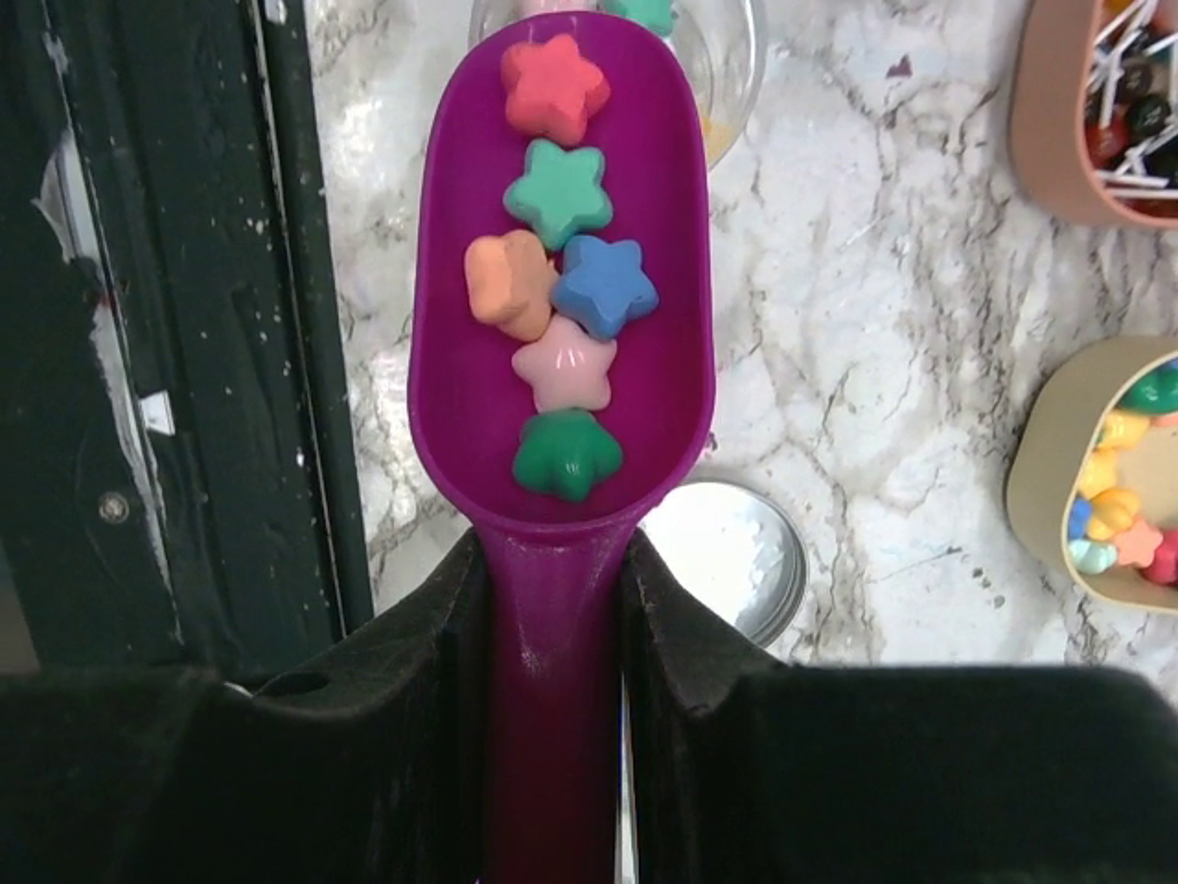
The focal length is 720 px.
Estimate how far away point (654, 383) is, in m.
0.15
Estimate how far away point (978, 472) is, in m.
0.30
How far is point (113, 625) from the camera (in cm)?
29.4
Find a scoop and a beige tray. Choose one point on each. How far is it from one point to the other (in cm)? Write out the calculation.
Scoop: pixel (554, 551), depth ≈ 12.2 cm
Beige tray: pixel (1074, 404), depth ≈ 26.7 cm
Gap across the image ≈ 18.9 cm
Depth gap = 26.7 - 12.2 = 14.5 cm
Straight-line distance = √(gap across the image² + depth gap²) = √(18.9² + 14.5²) = 23.8 cm
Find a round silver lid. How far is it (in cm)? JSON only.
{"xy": [729, 544], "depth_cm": 30.4}
